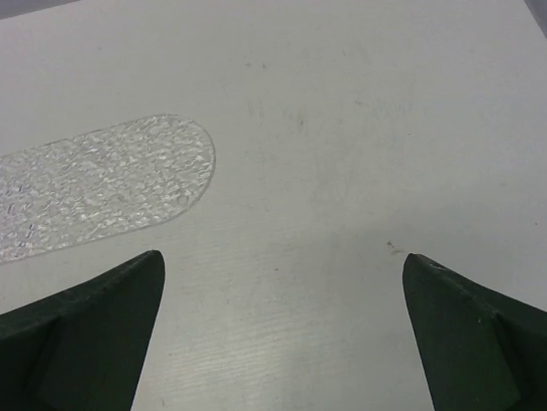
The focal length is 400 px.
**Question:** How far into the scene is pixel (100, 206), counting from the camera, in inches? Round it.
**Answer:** I'd estimate 14 in.

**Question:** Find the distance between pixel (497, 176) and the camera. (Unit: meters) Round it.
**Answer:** The depth is 0.30 m.

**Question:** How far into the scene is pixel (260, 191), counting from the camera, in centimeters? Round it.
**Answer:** That's 33 cm.

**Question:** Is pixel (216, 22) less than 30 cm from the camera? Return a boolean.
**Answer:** false

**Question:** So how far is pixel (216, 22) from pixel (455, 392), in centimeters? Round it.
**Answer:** Just about 43 cm.

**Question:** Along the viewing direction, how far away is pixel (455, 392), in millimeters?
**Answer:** It's roughly 102 mm from the lens.

